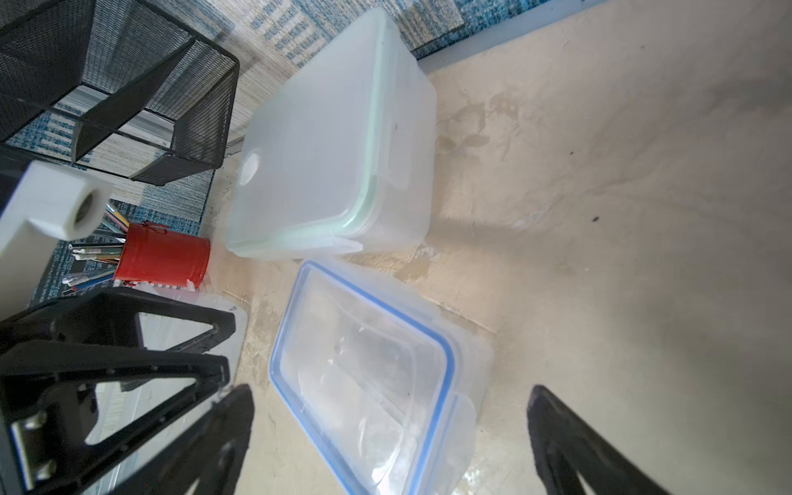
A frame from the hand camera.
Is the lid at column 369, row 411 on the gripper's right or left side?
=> Left
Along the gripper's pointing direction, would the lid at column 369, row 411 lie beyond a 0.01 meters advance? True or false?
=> True
